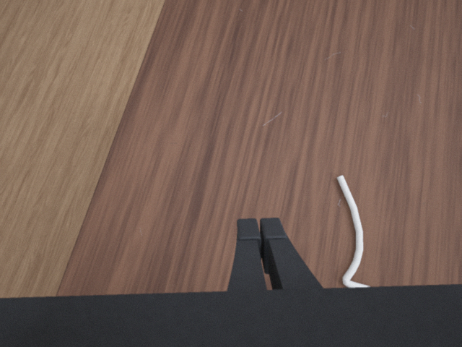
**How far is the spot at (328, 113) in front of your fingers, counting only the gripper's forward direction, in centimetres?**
The spot at (328, 113): 15.4 centimetres.

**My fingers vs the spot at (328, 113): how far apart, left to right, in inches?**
Around 3.0 inches right.

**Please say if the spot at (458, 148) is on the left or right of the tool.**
Hmm, right.

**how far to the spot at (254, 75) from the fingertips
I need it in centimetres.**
The fingertips are 18.4 centimetres from the spot at (254, 75).

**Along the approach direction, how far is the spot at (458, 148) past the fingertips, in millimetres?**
Roughly 143 millimetres.

